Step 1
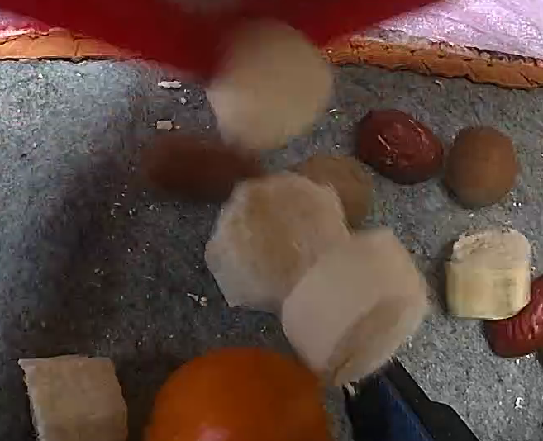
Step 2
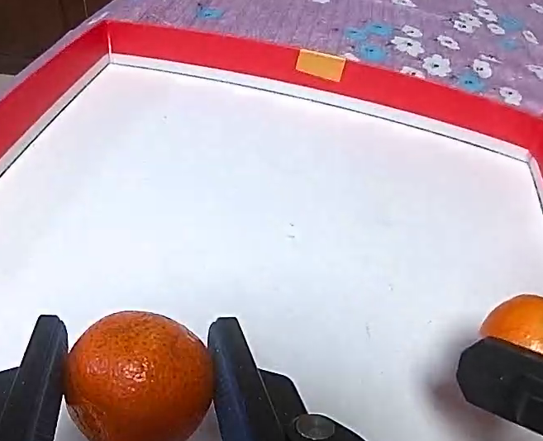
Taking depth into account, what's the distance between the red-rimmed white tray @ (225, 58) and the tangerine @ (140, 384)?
8.4 inches
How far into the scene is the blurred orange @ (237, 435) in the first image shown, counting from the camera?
3.0 inches
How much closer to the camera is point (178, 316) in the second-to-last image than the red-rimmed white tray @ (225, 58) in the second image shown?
6.0 inches
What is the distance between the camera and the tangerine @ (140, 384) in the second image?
3.8 inches
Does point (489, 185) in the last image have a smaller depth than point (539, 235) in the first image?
no
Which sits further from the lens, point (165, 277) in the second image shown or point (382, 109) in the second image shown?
point (382, 109) in the second image shown
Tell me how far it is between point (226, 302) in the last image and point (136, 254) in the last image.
1.5 inches
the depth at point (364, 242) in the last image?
7.9 inches
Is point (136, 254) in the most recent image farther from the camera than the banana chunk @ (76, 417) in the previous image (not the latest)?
yes
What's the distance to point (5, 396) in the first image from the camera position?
3.8 inches
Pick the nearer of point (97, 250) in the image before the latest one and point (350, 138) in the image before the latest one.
point (97, 250) in the image before the latest one
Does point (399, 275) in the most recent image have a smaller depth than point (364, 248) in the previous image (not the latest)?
no
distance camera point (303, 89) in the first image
4.4 inches
